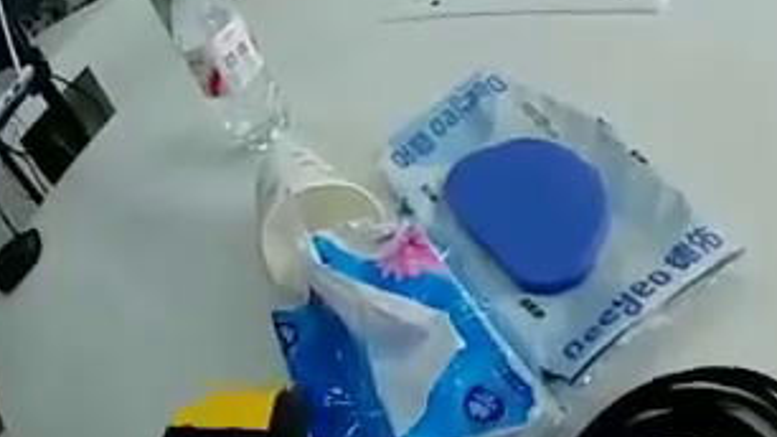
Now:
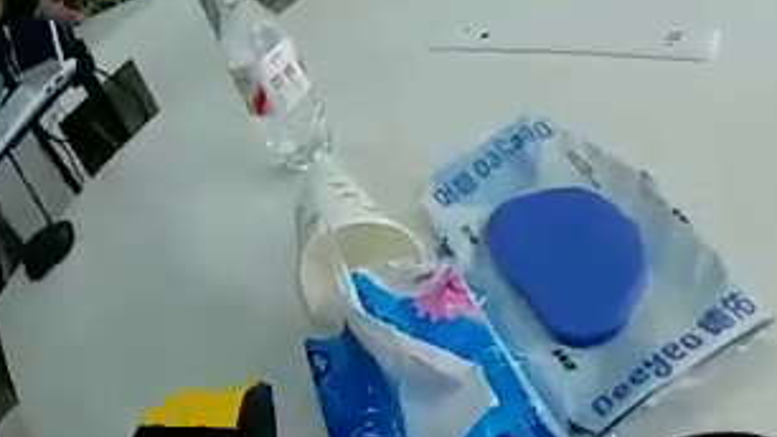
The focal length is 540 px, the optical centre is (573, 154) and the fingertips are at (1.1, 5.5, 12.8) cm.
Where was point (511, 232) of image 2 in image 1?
[470, 187]
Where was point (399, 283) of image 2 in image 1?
[361, 244]
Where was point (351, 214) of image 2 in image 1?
[310, 179]
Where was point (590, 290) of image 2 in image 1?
[553, 238]
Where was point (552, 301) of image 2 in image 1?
[515, 251]
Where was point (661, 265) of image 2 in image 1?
[623, 207]
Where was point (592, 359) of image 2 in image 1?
[560, 305]
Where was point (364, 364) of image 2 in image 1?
[331, 329]
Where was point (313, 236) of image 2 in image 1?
[273, 205]
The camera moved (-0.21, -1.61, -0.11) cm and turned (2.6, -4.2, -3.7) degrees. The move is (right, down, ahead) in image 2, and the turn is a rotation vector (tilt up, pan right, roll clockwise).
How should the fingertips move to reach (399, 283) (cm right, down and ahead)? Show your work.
Same point in image 1: (361, 244)
Lens distortion: too large to triangulate
Depth ≈ 27.3 cm
Right of the camera ≈ -9.3 cm
Down from the camera ≈ 6.9 cm
Offset = (right, down, depth) - fingertips = (-9.3, 6.9, 27.3) - (1.1, 5.5, 12.8) = (-10.4, 1.4, 14.5) cm
Between the fingers? no
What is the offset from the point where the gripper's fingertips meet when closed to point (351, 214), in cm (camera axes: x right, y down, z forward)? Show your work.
Same point in image 1: (310, 179)
Lens distortion: too large to triangulate
Depth ≈ 28.2 cm
Right of the camera ≈ -12.4 cm
Down from the camera ≈ 3.4 cm
Offset = (right, down, depth) - fingertips = (-12.4, 3.4, 28.2) - (1.1, 5.5, 12.8) = (-13.5, -2.1, 15.4) cm
Between the fingers? no
